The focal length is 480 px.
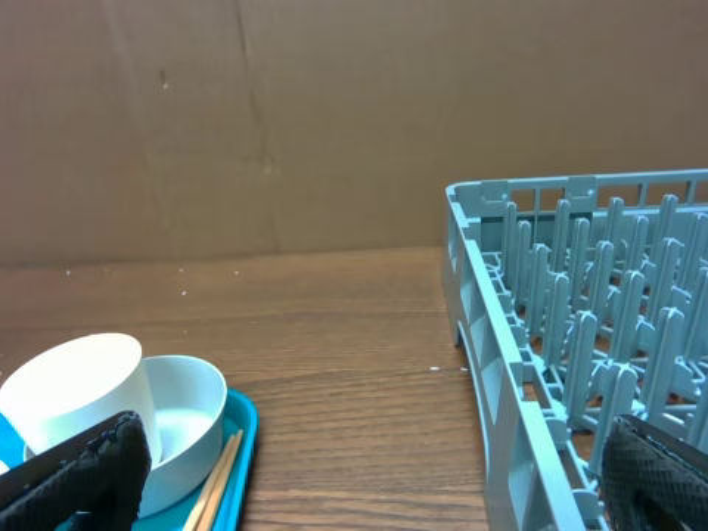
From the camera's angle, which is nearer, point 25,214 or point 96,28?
point 96,28

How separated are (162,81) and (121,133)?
0.285 feet

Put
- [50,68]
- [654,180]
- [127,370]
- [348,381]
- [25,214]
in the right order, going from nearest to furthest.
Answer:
[127,370]
[348,381]
[654,180]
[50,68]
[25,214]

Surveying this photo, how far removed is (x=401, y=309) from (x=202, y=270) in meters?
0.28

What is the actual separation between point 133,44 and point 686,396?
636mm

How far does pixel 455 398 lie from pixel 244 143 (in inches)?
15.71

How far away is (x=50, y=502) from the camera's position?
70mm

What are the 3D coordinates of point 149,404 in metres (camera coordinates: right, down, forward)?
(-0.123, 0.084, 0.294)

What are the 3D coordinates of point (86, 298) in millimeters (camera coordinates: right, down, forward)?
(-323, 40, 589)

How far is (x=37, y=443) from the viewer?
26.1 cm

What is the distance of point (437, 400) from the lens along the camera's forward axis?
14.61 inches

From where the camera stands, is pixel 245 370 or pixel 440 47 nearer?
pixel 245 370

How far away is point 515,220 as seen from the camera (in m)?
0.51

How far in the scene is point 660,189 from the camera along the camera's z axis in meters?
0.54

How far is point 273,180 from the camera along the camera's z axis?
2.007 feet

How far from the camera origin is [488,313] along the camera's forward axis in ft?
0.88

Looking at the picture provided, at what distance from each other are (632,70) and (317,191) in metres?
0.39

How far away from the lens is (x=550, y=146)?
1.874 ft

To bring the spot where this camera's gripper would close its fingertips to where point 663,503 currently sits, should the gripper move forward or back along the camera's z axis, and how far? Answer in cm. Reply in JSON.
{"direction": "back", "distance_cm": 1.9}

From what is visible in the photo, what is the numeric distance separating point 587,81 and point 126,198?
0.59m

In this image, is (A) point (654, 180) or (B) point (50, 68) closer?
(A) point (654, 180)

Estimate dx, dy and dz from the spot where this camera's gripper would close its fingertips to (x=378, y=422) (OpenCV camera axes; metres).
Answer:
(0.015, 0.083, 0.261)

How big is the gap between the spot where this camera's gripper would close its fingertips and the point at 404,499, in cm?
22.9

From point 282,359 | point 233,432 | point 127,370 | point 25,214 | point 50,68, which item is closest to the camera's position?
point 127,370

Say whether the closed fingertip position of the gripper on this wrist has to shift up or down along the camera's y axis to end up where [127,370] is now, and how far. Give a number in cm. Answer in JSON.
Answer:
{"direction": "down", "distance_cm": 2.6}

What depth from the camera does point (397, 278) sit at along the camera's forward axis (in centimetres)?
56.2

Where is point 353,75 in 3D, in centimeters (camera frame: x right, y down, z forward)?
(0.0, -21.8, 55.0)
